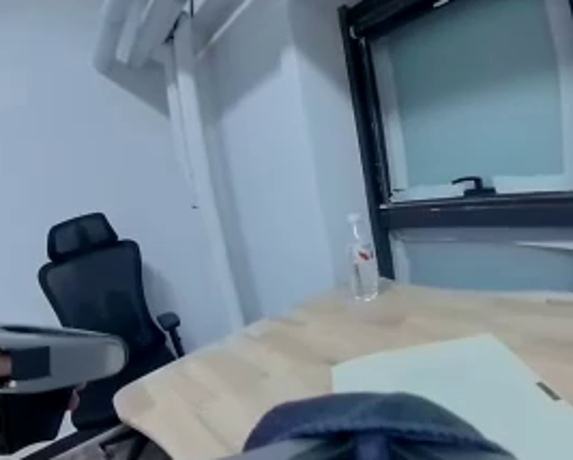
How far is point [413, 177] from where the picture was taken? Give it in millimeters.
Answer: 1270 millimeters.
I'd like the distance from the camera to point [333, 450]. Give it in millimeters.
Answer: Somewhere near 84 millimeters.
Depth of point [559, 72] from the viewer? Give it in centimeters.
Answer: 72.1 centimeters or so.
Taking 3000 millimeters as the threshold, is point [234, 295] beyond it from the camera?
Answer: nope
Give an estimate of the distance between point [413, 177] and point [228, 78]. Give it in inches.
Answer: It's about 42.0 inches.
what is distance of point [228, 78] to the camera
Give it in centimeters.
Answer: Point [228, 78] sits about 166.3 centimeters away.
